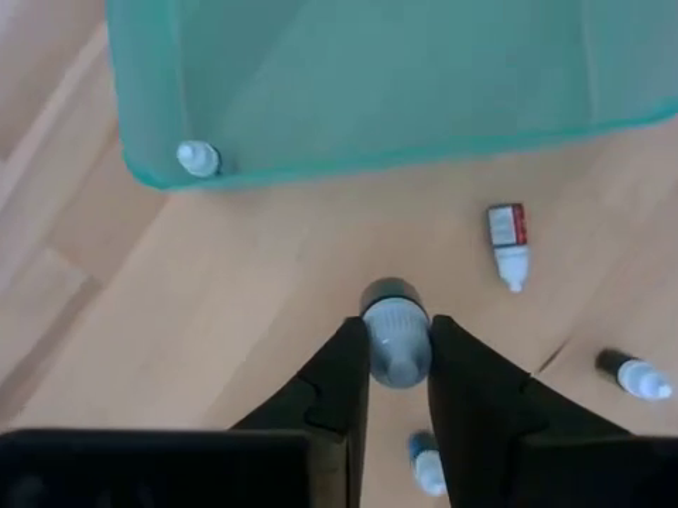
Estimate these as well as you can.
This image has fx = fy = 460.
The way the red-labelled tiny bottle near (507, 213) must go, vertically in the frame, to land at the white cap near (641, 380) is down.
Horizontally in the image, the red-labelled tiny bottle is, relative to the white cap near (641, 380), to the left.
